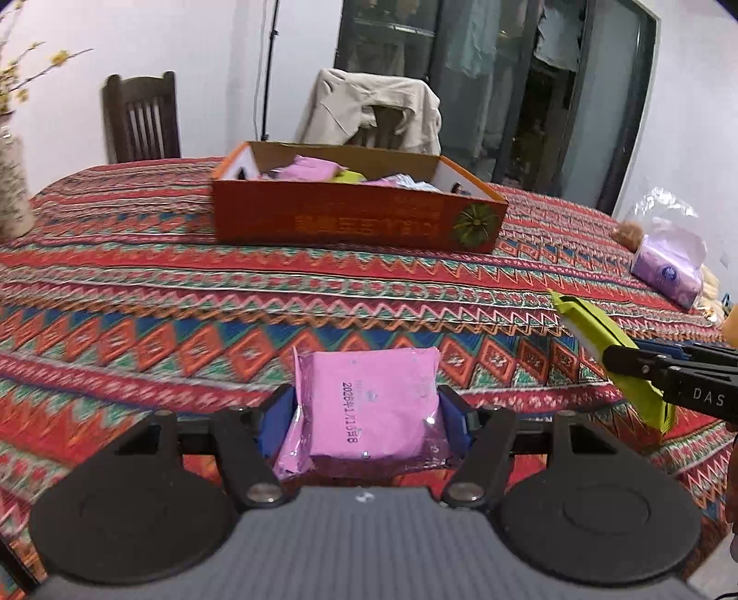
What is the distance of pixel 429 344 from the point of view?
249 mm

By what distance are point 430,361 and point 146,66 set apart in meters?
1.16

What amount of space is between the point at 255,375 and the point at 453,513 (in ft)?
0.56

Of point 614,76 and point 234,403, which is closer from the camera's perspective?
point 234,403

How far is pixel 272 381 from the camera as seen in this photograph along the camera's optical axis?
20.2 cm

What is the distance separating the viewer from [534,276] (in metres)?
0.37

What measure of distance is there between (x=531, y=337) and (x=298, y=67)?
1813mm

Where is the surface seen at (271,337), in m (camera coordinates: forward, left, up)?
(0.233, 0.065, -0.020)

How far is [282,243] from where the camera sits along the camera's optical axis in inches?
13.46

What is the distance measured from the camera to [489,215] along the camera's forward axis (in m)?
0.36

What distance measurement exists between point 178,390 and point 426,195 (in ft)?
0.93

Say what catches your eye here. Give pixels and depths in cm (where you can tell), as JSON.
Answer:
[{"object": "beige jacket", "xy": [342, 104], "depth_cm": 111.3}, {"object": "pink snack packet", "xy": [369, 411], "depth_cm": 12.7}, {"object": "orange cardboard box", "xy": [355, 217], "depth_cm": 33.8}, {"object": "patterned tablecloth", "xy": [138, 286], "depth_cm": 25.5}, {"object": "purple tissue pack", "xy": [669, 272]}, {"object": "lime-green snack bar", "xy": [595, 332], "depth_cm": 21.2}]

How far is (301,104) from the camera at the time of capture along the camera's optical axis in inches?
62.37

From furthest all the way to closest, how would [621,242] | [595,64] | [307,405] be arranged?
[595,64] → [621,242] → [307,405]

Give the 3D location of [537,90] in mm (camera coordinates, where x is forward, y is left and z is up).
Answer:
(2809, -1823, 2314)

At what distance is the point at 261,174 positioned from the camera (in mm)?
493

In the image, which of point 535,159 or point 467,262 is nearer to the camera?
point 467,262

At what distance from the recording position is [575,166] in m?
2.02
